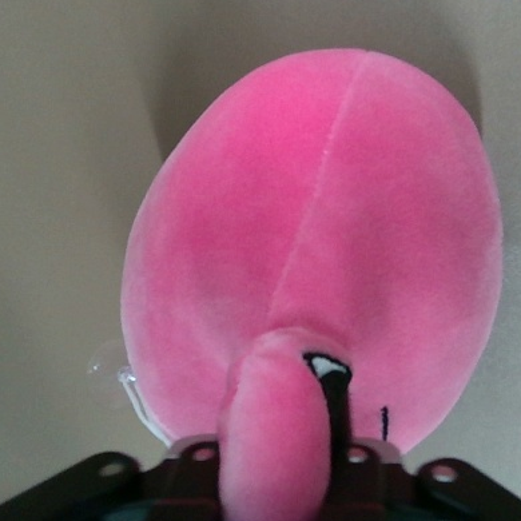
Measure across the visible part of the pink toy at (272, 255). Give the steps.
Physical span ≈ 13.0 cm
Edges: (172, 153), (437, 424)
Apparent span = √((437 − 172)² + (424 − 153)²) = 379 px
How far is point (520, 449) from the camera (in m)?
0.314
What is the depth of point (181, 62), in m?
0.241
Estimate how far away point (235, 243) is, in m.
0.155
